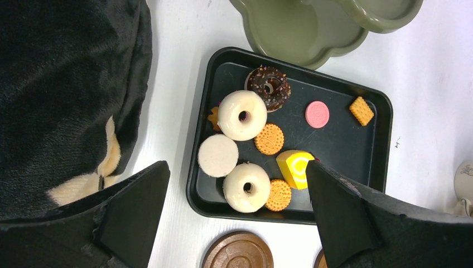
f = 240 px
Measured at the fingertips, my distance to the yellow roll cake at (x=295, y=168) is 8.8 in.
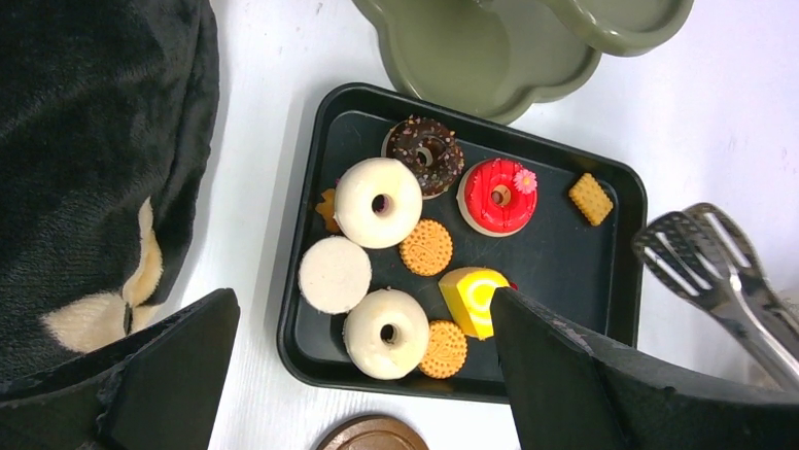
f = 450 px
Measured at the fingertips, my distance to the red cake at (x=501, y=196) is 11.3 in.
